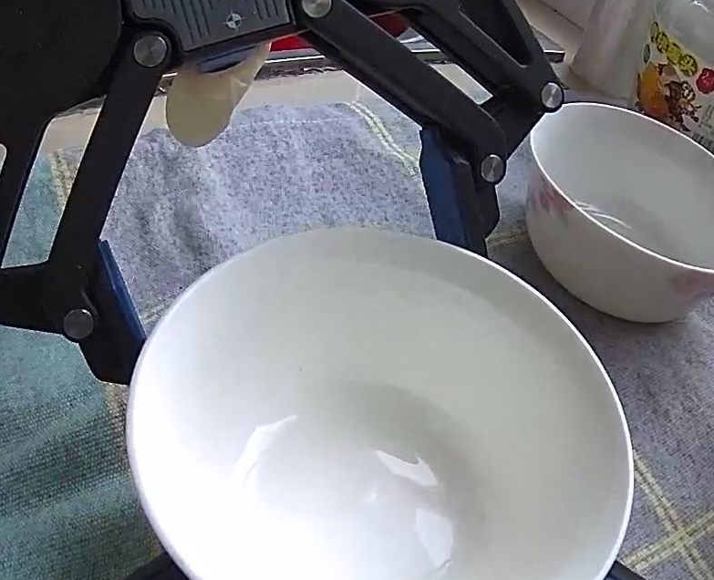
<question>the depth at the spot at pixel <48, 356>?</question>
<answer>roughly 8.3in</answer>
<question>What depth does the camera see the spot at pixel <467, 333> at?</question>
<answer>roughly 6.2in</answer>
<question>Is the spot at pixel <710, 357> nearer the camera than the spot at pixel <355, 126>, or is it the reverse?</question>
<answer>the spot at pixel <710, 357></answer>
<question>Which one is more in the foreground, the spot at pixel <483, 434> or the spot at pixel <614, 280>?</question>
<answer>the spot at pixel <483, 434></answer>
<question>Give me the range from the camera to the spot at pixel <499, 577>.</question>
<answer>roughly 4.8in</answer>
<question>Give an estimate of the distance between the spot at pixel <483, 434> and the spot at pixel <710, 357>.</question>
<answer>roughly 6.5in</answer>
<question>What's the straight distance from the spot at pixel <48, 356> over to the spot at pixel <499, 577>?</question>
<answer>roughly 6.4in</answer>
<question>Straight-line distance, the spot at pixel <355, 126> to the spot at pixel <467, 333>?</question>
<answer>roughly 8.0in</answer>
